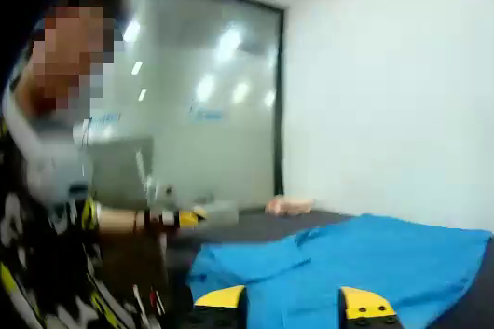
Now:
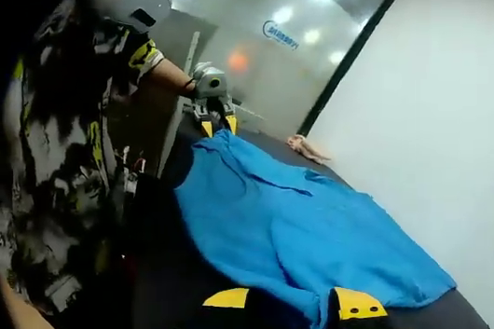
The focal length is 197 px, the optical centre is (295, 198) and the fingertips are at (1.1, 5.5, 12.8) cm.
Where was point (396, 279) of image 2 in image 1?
[428, 294]
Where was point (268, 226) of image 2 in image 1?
[283, 327]
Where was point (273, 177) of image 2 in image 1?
[268, 269]
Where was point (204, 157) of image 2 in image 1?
[200, 289]
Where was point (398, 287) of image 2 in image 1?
[433, 300]
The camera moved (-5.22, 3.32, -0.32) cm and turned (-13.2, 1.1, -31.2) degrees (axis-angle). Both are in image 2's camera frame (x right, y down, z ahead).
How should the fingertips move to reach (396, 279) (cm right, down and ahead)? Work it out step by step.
In image 1: (428, 294)
Lens distortion: too large to triangulate
Depth ≈ 23.0 cm
Right of the camera ≈ 14.0 cm
Down from the camera ≈ 11.2 cm
From the fingertips = (right, down, depth) - fingertips = (14.0, 11.2, 23.0) - (1.1, 5.5, 12.8) = (12.9, 5.7, 10.2) cm
Between the fingers? no
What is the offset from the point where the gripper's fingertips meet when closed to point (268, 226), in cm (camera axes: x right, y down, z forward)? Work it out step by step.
In image 1: (283, 327)
Lens distortion: too large to triangulate
Depth ≈ 20.1 cm
Right of the camera ≈ -2.7 cm
Down from the camera ≈ 3.0 cm
From the fingertips = (right, down, depth) - fingertips = (-2.7, 3.0, 20.1) - (1.1, 5.5, 12.8) = (-3.8, -2.5, 7.3) cm
Between the fingers? no
